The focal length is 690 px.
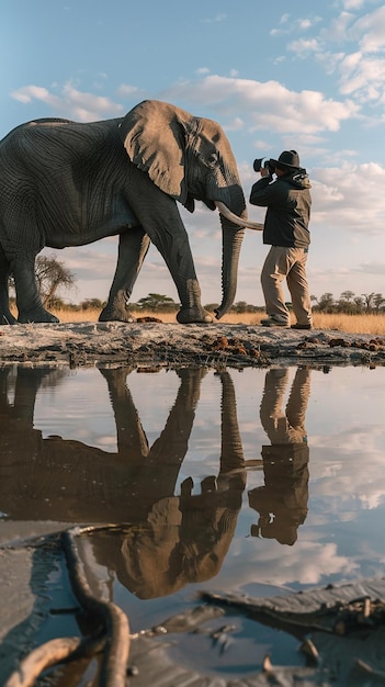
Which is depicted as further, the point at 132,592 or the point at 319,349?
the point at 319,349

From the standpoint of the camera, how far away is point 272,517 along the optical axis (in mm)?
2357

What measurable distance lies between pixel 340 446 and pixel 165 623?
2230 mm

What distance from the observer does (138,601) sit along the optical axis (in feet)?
5.45

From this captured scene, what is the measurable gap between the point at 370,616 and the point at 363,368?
7591 mm

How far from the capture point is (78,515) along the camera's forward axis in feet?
7.68

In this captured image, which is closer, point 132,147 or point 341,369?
point 341,369

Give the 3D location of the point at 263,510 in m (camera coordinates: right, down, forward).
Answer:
(0.25, 0.59, 2.43)

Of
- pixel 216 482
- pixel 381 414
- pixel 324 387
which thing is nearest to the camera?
pixel 216 482

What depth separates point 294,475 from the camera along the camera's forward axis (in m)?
2.95

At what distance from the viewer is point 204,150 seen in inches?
454

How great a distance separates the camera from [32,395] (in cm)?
539

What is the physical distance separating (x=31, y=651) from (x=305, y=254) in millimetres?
10358

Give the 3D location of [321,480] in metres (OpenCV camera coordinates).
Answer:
(0.54, 0.57, 2.87)

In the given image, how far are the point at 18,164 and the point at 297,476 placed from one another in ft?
33.7

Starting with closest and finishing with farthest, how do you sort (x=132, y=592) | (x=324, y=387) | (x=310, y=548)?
(x=132, y=592) < (x=310, y=548) < (x=324, y=387)

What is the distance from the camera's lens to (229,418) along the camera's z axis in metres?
4.44

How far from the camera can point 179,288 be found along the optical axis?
37.7 feet

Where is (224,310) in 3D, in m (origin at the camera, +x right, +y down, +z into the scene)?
(0.53, -0.56, 11.49)

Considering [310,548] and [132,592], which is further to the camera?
[310,548]

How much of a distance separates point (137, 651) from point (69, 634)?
0.17 meters

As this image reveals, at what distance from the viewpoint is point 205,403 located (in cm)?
509

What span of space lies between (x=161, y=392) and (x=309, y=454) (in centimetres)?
255
